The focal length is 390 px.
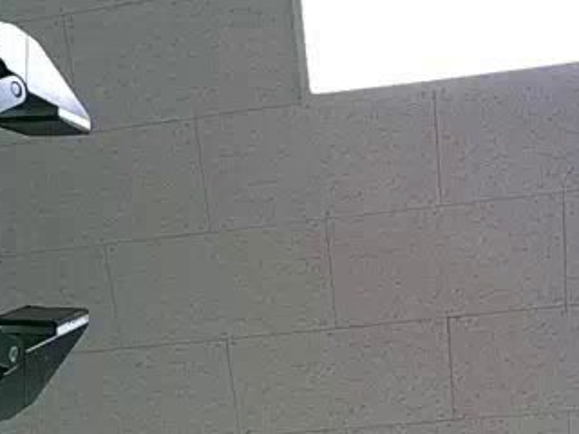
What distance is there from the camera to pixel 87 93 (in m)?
0.95

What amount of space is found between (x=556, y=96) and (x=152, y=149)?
1.00 m

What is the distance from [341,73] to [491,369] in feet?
2.88

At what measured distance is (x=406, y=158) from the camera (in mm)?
1009

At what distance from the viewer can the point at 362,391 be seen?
1.09 m

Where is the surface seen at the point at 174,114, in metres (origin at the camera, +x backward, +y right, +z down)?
(-0.970, -0.293, -0.260)

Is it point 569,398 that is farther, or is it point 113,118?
point 569,398

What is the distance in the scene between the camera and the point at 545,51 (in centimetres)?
99.3

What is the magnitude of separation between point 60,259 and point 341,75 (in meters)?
0.88

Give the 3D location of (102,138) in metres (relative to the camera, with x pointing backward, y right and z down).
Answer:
(-0.969, -0.485, -0.204)

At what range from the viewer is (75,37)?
933 millimetres

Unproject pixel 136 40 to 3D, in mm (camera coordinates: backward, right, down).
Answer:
(-942, -382, -441)

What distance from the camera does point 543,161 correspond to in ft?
3.36

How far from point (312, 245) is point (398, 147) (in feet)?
1.08

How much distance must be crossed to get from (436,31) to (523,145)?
354 millimetres

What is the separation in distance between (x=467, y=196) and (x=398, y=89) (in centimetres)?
32.0

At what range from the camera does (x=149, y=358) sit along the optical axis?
1052 mm

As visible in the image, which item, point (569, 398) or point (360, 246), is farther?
point (569, 398)

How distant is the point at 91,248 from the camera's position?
1005 mm

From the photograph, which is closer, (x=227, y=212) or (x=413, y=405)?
(x=227, y=212)

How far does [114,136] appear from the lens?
970mm
